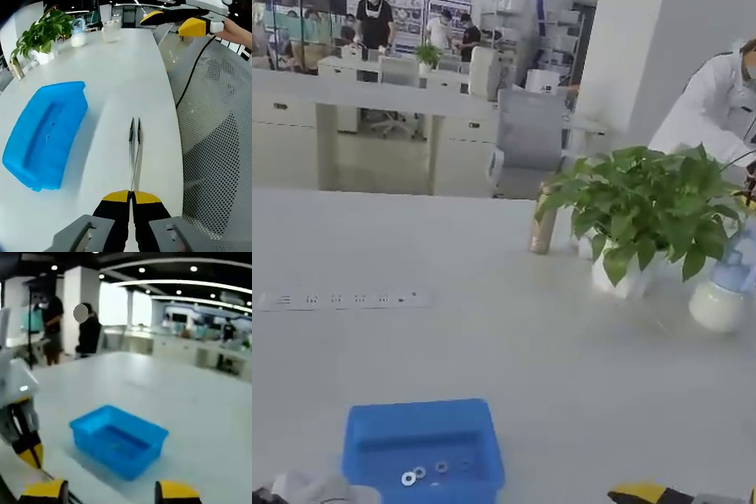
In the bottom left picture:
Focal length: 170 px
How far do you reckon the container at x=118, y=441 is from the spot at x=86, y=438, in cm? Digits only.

8.5

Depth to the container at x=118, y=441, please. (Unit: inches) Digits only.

14.4

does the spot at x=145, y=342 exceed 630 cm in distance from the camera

no

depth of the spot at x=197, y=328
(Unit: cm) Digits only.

493.7

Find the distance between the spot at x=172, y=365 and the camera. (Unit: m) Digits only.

1.109

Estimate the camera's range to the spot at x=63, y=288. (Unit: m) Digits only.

4.034

